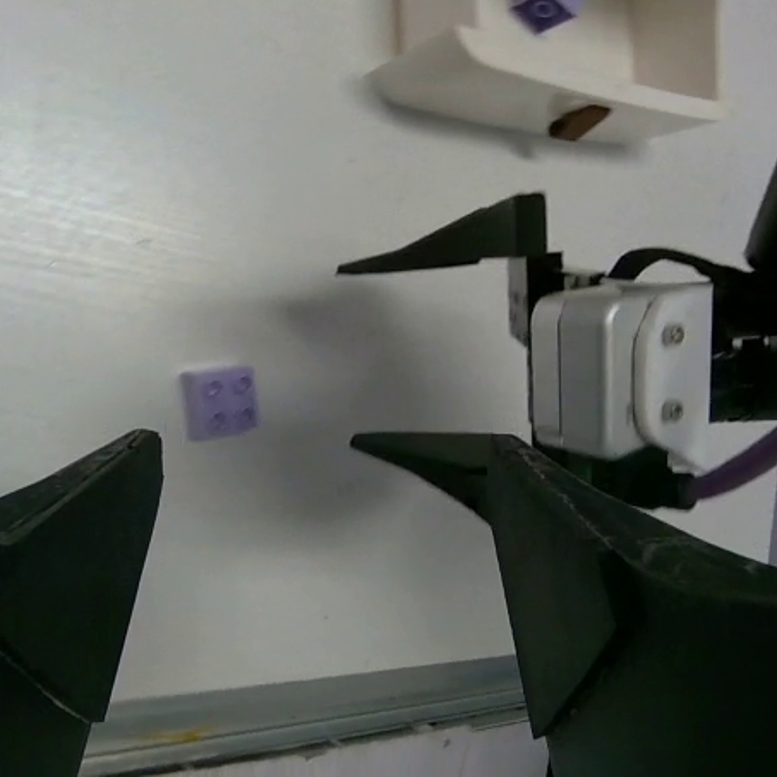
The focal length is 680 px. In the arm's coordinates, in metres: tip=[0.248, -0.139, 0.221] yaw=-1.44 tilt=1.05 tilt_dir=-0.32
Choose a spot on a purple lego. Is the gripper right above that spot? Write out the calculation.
Purple lego: pixel (544, 0)
Where the gripper would land: (77, 411)
Offset right in the image ≈ 0.273 m
Offset up in the image ≈ 0.261 m
Image right, in the arm's axes = (cos(yaw), sin(yaw)) = (cos(-1.44), sin(-1.44)) = (0.130, -0.991)
Image up, in the arm's axes = (-sin(yaw), cos(yaw)) = (0.991, 0.130)
Move = offset right × image right + offset up × image up = 0.273 × (0.130, -0.991) + 0.261 × (0.991, 0.130) = (0.294, -0.237) m
Goal = tip + move = (0.248, -0.139) + (0.294, -0.237) = (0.542, -0.376) m
Length of the move = √(0.294² + (-0.237)²) = 0.378 m
Lined up (within 0.02 m)? 0.378 ≥ 0.02, so no
